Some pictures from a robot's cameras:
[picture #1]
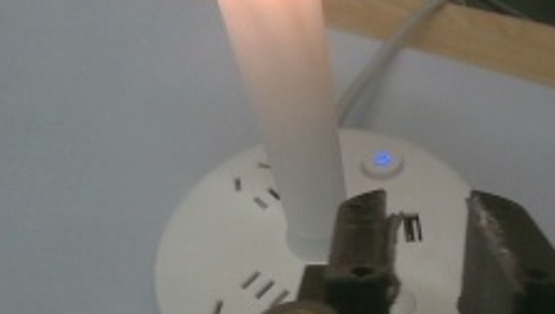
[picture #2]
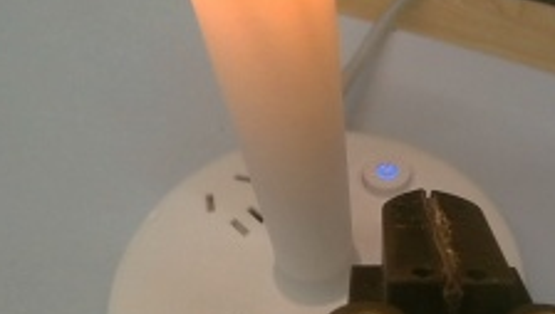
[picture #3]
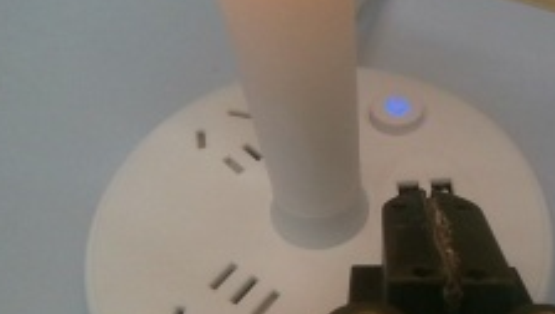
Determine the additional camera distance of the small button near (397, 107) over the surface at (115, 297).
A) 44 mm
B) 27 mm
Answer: B)
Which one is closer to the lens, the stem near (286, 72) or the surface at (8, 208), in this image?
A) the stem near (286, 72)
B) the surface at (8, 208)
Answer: A)
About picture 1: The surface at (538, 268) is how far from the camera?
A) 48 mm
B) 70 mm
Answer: B)
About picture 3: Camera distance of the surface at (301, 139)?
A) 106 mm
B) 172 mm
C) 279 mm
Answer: A)
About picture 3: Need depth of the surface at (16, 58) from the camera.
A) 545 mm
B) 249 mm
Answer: B)
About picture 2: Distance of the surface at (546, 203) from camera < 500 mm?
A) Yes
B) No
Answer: A)
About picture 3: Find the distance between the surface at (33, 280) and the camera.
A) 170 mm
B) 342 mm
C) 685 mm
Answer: A)
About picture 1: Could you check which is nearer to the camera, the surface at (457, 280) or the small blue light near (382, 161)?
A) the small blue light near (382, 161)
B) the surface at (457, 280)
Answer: B)
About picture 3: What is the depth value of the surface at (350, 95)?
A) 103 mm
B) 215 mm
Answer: A)
